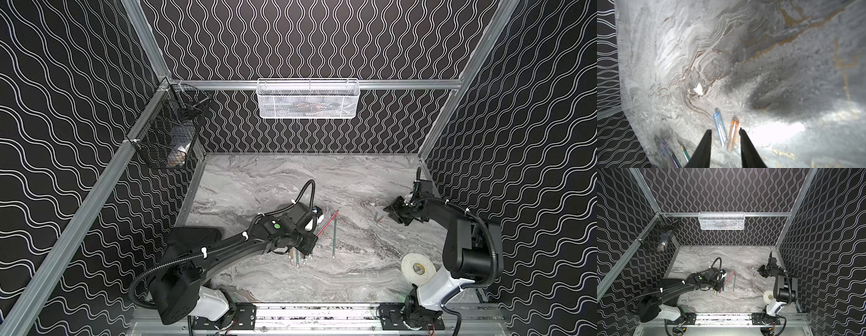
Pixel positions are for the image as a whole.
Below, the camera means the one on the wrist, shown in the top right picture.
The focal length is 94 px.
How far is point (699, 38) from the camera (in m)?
0.121
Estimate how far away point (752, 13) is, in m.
0.083
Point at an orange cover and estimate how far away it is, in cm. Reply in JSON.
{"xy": [733, 133], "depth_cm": 13.5}
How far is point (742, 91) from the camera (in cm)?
10.8
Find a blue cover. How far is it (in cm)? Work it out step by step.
Position in the image: (719, 127)
Opposite edges: (715, 109), (725, 145)
Span in the image = √((725 − 715)² + (145 − 109)²) = 37 px
True span ≈ 5.9 cm
Distance from the camera = focal length × true span / span in the image = 94 × 5.9 / 37 = 15.0 cm
